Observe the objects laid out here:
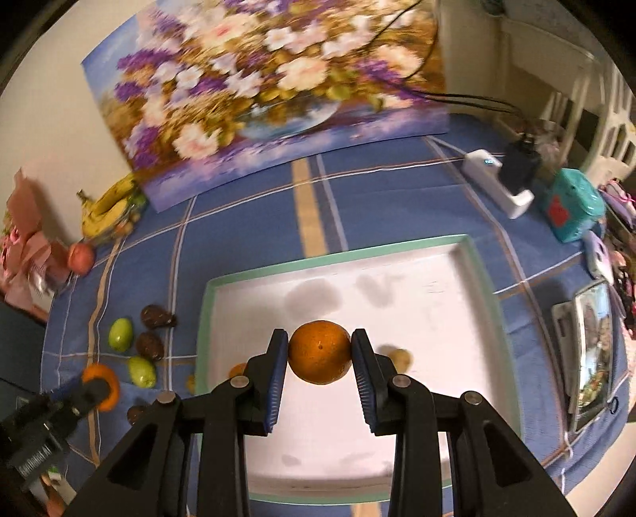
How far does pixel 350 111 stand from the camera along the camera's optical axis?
32.2 centimetres

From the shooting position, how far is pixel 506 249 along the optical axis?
22.6 centimetres

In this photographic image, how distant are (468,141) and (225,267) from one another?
45.9 centimetres

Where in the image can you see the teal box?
[572, 208]

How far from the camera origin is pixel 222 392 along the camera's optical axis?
70 millimetres

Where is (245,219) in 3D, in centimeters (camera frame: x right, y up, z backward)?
(-10.1, 7.5, -32.9)

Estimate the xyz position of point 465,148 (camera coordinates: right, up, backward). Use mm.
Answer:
(257, 216, -325)

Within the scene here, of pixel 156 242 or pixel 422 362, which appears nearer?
pixel 422 362

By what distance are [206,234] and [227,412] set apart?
0.322 m

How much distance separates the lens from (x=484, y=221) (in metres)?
0.251

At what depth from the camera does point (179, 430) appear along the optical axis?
5.6cm

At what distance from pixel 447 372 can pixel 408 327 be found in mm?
59

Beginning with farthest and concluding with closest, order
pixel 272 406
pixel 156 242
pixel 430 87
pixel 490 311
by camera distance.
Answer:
pixel 156 242 > pixel 430 87 > pixel 490 311 > pixel 272 406

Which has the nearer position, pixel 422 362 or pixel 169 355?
pixel 422 362

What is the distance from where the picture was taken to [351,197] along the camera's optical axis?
0.306 m

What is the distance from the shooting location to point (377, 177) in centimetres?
31.9

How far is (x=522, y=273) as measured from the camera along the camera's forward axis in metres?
0.209

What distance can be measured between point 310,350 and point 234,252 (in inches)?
8.82
